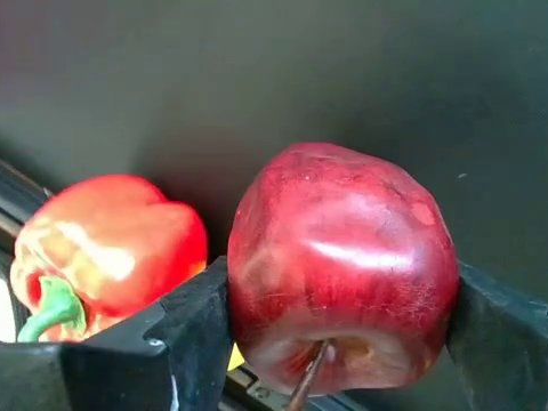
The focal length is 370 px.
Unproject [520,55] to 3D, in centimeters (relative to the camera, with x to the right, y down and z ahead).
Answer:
(9.1, -5.5, 13.1)

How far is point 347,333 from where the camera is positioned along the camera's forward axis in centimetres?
8.0

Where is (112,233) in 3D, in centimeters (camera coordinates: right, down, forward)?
(-6.5, 1.1, 15.2)

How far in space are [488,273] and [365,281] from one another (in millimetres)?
136

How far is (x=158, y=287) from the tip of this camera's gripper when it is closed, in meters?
0.076

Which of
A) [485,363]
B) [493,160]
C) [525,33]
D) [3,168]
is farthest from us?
[3,168]

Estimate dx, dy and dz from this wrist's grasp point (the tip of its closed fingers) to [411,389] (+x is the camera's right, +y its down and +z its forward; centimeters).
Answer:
(7.1, 9.7, 11.9)

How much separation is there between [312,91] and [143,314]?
0.119 meters

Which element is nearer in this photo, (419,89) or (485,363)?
(485,363)

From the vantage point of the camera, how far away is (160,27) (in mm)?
163

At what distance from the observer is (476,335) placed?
2.87 inches

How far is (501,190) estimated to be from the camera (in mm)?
156

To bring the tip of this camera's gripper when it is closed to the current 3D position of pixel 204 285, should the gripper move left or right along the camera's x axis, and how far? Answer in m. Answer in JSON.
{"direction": "left", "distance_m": 0.031}

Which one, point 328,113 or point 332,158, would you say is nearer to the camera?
point 332,158

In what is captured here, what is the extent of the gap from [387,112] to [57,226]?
5.62 inches

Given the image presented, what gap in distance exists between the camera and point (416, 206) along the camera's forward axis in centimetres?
8.5

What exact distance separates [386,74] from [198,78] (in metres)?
0.083

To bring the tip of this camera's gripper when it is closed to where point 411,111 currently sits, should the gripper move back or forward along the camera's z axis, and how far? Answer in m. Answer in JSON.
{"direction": "forward", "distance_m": 0.042}

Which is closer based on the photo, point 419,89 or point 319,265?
point 319,265

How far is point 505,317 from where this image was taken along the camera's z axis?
2.61 inches

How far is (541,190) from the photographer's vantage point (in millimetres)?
151

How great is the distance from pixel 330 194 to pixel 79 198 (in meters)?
0.123

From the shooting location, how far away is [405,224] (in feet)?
0.263

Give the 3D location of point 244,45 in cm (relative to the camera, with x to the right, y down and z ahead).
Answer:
(-1.2, -6.7, 15.7)

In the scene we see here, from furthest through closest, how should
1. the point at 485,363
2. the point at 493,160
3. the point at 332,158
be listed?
the point at 493,160
the point at 332,158
the point at 485,363

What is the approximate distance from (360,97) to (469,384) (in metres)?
0.114

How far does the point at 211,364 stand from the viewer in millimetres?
80
